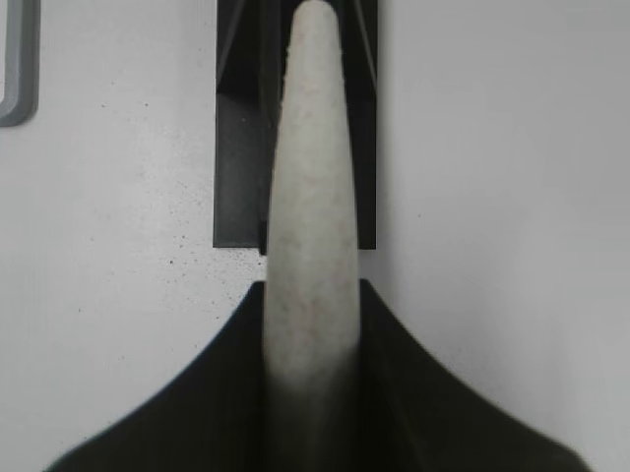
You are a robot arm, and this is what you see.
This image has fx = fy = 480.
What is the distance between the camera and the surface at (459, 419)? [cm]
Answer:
6.6 cm.
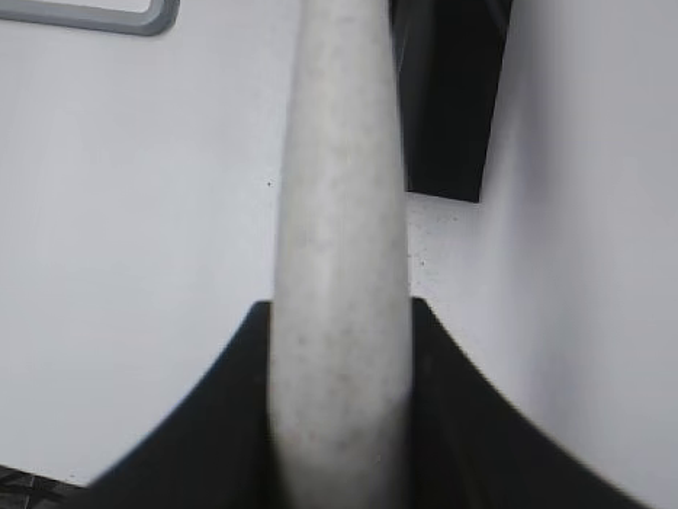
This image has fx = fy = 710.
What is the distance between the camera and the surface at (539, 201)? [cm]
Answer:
31.7 cm.
